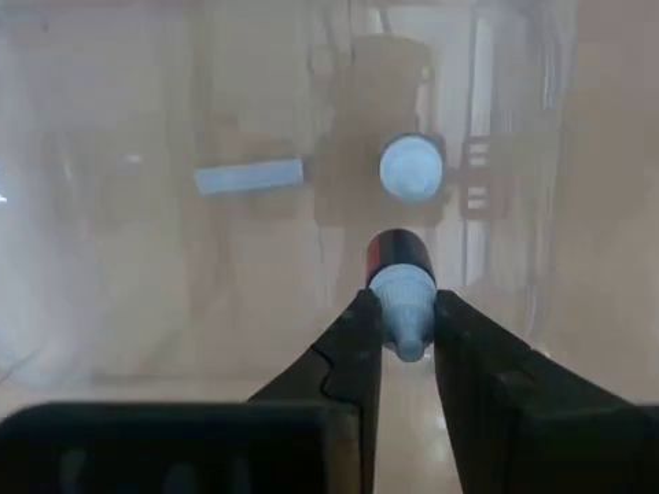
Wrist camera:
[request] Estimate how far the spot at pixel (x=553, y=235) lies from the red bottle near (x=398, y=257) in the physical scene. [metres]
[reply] Roughly 0.081m.
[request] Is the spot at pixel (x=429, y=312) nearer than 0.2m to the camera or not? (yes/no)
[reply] yes
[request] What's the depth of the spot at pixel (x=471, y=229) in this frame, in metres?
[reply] Approximately 0.160m.
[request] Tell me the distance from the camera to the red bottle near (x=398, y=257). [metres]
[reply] Roughly 0.111m.
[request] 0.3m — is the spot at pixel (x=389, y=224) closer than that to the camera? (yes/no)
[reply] yes
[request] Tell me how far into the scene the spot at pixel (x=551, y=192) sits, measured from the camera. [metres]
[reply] That's 0.154m.
